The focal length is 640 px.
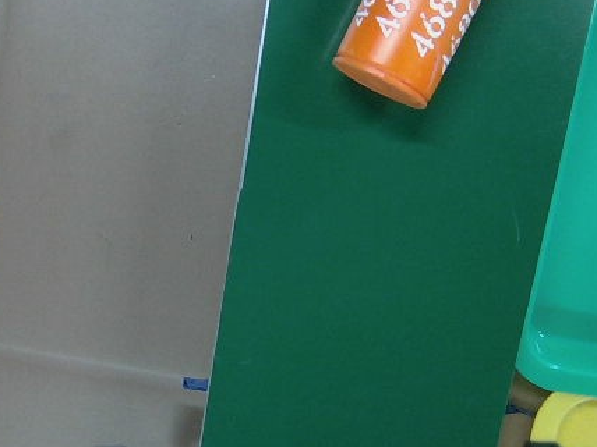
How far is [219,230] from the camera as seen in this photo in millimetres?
385

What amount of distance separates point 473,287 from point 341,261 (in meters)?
0.065

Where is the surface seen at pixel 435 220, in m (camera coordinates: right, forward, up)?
(0.065, 0.308, 0.001)

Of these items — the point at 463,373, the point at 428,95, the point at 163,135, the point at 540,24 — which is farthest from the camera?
the point at 163,135

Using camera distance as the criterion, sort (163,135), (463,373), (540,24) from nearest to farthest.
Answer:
(540,24) < (463,373) < (163,135)

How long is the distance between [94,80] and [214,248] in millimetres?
121

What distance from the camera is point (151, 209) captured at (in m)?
0.383

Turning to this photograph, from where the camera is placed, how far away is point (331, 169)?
30.4 centimetres

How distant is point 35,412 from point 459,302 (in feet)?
0.887

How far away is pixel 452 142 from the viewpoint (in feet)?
0.994

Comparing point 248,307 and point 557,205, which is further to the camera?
point 557,205

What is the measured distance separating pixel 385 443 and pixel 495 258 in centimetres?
10.7

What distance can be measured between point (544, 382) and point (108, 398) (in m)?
0.260

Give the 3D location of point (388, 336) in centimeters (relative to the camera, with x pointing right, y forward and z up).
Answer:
(4.4, 31.6, -5.5)

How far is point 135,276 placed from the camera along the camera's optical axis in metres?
0.389

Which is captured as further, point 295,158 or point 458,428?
point 458,428

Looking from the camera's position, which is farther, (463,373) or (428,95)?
(463,373)

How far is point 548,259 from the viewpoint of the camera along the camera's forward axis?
385 millimetres

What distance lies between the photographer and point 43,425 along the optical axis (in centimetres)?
40.2

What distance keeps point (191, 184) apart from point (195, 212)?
17 millimetres

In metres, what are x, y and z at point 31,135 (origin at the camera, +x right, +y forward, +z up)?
(-0.158, 0.377, 0.052)

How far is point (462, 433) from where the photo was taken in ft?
1.062

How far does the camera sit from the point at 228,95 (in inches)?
14.73
